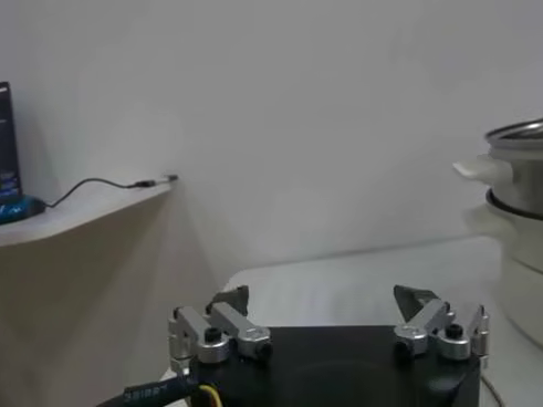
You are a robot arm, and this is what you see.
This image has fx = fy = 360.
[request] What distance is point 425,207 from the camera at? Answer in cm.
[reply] Approximately 67.7 centimeters.
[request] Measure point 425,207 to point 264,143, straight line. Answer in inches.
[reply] Approximately 13.1 inches.
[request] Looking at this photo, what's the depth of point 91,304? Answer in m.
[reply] Approximately 0.863 meters.
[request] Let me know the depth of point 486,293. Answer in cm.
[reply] Approximately 47.2 centimeters.
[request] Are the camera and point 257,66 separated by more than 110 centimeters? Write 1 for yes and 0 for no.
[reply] 0
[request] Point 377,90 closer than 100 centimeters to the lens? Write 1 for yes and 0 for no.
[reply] 1
